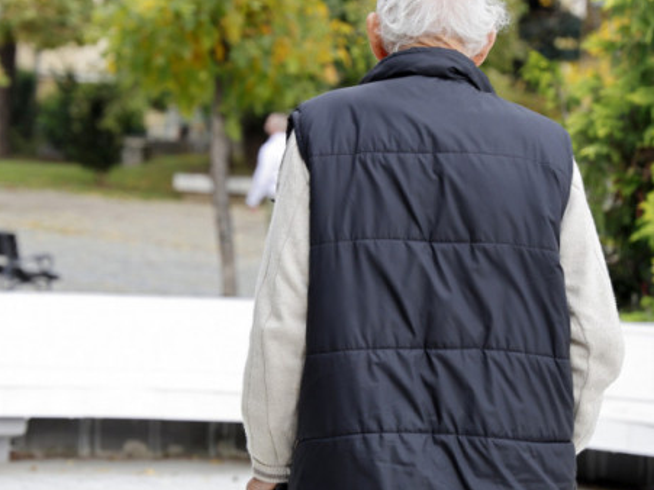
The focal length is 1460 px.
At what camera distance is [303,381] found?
8.08 ft

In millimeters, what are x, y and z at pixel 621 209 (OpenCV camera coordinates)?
(1688, -204, 8363)

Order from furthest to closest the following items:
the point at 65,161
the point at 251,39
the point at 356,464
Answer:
1. the point at 65,161
2. the point at 251,39
3. the point at 356,464

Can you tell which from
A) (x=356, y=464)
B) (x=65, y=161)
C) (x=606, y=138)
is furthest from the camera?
(x=65, y=161)

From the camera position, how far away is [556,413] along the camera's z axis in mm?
2477

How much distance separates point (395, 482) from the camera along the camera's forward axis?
236 centimetres

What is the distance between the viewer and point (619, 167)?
830 centimetres

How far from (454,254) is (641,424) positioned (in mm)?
4383

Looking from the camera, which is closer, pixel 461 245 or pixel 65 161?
pixel 461 245

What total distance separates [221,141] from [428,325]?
10852 millimetres

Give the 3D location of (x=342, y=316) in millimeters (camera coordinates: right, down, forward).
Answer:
(26, 119, 2411)

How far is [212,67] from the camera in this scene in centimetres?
1258

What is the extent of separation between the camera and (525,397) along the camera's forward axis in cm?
244

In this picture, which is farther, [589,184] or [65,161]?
[65,161]

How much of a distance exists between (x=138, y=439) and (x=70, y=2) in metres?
19.7

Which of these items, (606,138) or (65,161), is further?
(65,161)

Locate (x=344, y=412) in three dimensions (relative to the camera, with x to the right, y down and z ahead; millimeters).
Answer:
(29, 275, 2393)

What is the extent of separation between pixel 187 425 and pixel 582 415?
207 inches

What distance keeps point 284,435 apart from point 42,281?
1222 cm

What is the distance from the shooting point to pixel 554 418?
2.47 m

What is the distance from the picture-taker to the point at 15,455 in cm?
748

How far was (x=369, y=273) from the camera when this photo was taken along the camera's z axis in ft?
7.96

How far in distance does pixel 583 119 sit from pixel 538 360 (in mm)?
6076
